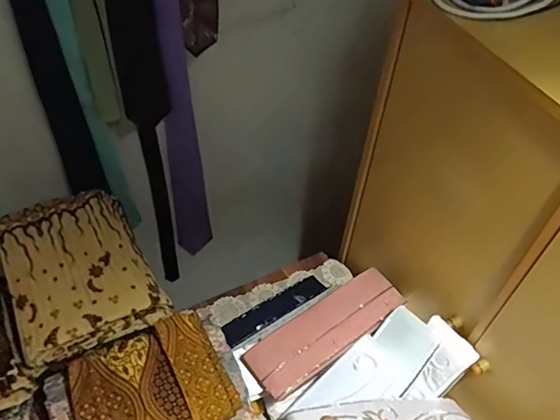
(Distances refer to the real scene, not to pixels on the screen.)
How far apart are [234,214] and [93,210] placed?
0.46 m

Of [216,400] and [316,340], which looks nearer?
[216,400]

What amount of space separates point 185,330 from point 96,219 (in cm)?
24.5

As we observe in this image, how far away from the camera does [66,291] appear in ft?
2.35

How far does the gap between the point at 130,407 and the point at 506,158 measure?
2.078 ft

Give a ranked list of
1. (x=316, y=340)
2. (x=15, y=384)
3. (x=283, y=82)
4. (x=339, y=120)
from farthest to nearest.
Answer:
(x=339, y=120) → (x=283, y=82) → (x=316, y=340) → (x=15, y=384)

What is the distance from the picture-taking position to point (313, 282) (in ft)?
3.39

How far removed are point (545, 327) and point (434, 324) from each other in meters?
0.16

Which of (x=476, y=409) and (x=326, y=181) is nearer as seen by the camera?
(x=476, y=409)

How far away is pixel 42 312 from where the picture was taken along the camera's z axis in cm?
69.0

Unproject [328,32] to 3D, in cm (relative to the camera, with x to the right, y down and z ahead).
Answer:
(9.5, -34.7, 101.3)

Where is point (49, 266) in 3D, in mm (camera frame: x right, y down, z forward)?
(-333, 82, 738)

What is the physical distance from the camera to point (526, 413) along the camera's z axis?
2.500 ft

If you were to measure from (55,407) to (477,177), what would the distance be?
688mm

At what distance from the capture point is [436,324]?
79.7cm

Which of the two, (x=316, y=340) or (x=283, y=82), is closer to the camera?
(x=316, y=340)

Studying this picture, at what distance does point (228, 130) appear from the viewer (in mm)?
1089

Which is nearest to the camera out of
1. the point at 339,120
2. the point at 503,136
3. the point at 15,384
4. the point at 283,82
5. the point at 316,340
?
the point at 15,384

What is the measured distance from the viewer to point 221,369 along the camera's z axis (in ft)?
2.28

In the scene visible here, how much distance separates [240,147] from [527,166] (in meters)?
0.61

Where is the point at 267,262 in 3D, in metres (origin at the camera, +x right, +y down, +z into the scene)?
(-0.033, 0.140, 1.346)

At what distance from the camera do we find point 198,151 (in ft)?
3.61

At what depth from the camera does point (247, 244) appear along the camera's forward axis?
4.299 feet
